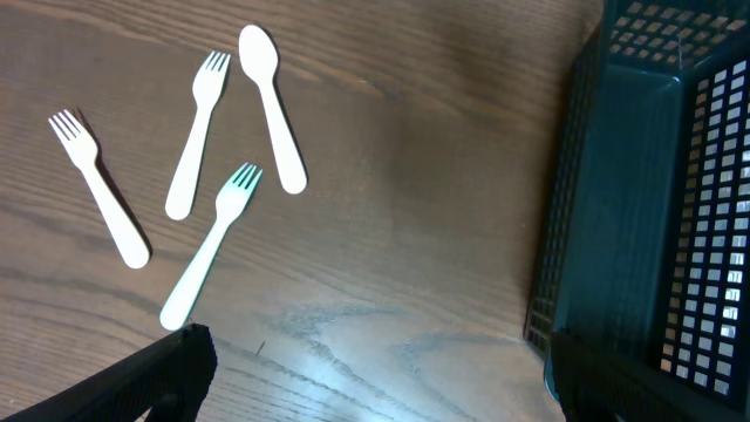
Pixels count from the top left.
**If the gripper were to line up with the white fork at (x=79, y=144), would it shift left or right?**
left

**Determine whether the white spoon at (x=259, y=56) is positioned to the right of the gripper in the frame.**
No

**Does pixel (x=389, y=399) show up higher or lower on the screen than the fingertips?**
Lower

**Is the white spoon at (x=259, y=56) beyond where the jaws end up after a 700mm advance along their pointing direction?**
No

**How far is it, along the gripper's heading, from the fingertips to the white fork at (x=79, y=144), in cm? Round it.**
27

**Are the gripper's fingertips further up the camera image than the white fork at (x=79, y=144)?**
No

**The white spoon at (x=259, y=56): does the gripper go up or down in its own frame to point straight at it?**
up

